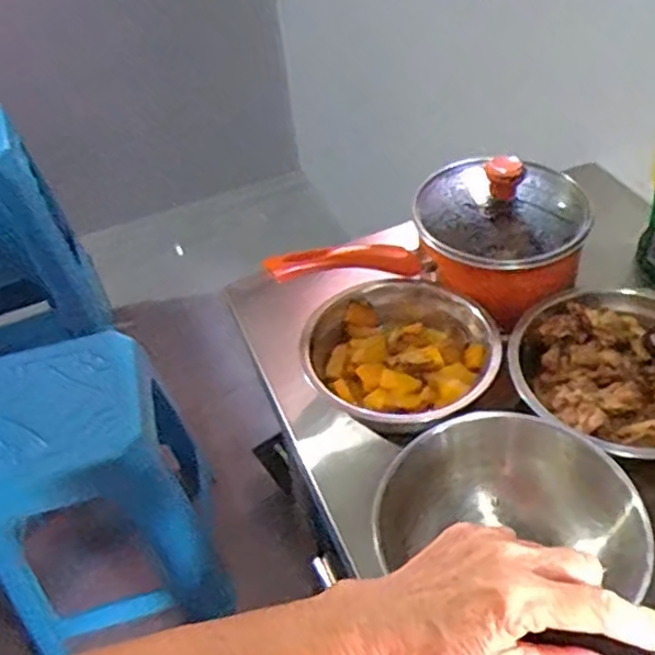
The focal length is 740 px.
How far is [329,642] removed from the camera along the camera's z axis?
13.80 inches

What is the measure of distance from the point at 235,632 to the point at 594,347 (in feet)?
1.383

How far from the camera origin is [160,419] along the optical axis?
4.643ft

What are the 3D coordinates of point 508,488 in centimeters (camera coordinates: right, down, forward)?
(13.7, 12.2, 56.3)

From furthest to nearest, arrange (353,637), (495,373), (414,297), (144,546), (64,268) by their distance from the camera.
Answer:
(64,268)
(144,546)
(414,297)
(495,373)
(353,637)

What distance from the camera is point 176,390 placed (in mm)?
1945

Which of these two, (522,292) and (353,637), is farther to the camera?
(522,292)

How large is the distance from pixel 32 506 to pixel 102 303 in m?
0.863

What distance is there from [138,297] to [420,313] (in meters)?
1.527

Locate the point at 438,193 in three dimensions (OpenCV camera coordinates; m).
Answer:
(0.111, -0.134, 0.738)

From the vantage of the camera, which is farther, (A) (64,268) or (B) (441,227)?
(A) (64,268)

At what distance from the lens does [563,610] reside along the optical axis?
0.329m

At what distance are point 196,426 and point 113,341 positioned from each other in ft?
2.521

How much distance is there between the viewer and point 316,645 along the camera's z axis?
0.353m

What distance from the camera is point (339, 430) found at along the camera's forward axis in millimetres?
1823

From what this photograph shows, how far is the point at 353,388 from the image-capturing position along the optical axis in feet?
2.238

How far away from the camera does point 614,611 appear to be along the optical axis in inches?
12.97

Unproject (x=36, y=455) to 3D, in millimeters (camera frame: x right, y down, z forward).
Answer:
(-440, 194, 1145)

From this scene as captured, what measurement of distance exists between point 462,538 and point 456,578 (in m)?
0.029

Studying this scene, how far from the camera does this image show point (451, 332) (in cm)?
71.7

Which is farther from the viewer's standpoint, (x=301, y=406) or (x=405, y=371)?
(x=301, y=406)

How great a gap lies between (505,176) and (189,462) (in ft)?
3.446

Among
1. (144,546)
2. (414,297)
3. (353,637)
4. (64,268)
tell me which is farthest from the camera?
(64,268)
